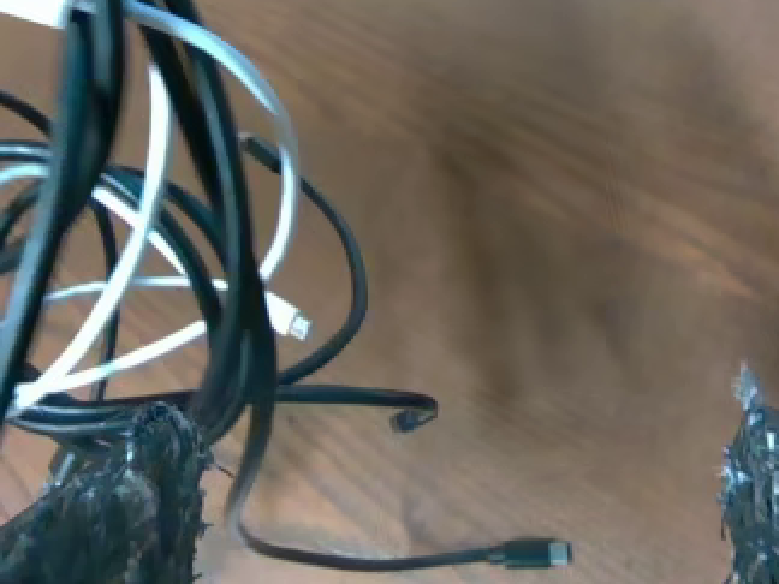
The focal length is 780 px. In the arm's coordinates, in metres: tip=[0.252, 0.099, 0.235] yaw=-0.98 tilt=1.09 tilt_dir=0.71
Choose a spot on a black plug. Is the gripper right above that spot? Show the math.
Black plug: at (530, 553)
Where the gripper would land: below the picture
Error right in the picture ≈ -0.019 m
Error up in the picture ≈ 0.047 m
Picture right, in the arm's axes = (cos(yaw), sin(yaw)) = (cos(-0.98), sin(-0.98)) = (0.557, -0.830)
Picture up, in the arm's axes = (-sin(yaw), cos(yaw)) = (0.830, 0.557)
Move = error right × picture right + error up × picture up = -0.019 × (0.557, -0.830) + 0.047 × (0.830, 0.557) = (0.028, 0.042) m
New position = tip + move = (0.252, 0.099) + (0.028, 0.042) = (0.280, 0.141) m
Length of the move = √(0.028² + 0.042²) = 0.050 m
Lined up (within 0.02 m)? 0.050 ≥ 0.02, so no
